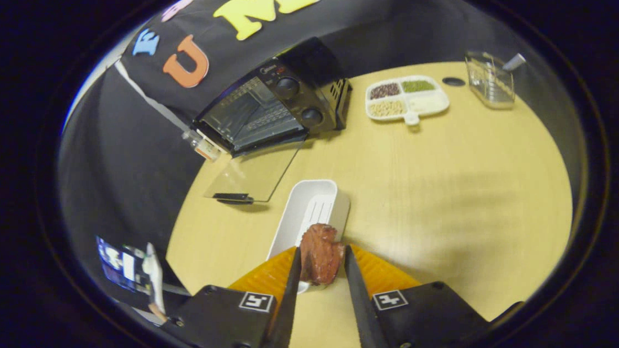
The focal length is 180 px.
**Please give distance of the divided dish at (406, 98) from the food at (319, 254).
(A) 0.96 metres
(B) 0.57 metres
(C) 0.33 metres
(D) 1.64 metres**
C

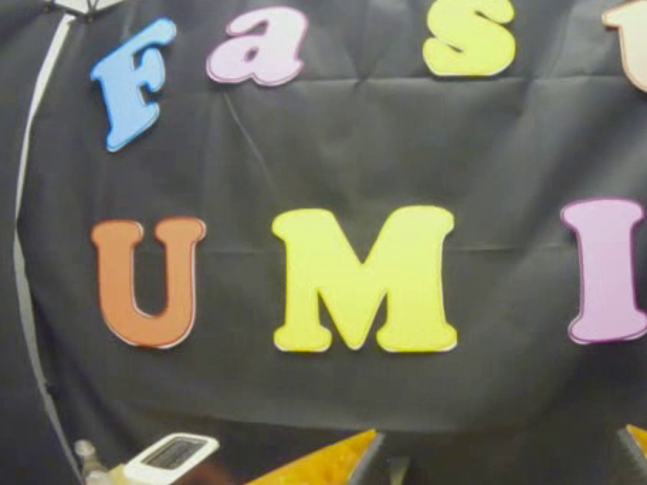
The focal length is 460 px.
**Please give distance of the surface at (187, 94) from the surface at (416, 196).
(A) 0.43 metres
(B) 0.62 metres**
B

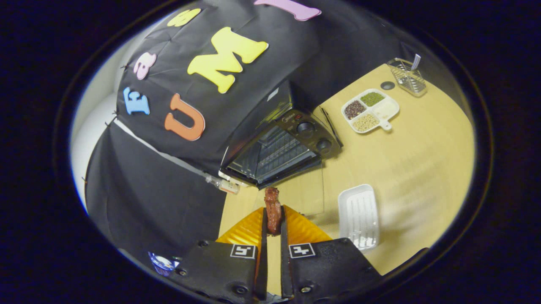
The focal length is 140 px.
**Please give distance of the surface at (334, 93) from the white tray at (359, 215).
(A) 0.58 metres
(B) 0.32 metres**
A

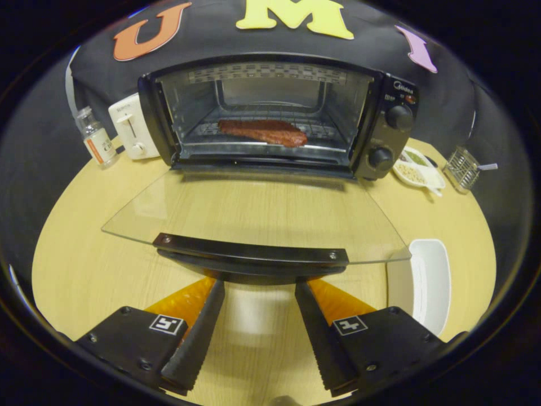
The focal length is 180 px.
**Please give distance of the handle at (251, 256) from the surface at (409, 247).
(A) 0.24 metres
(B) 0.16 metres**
B

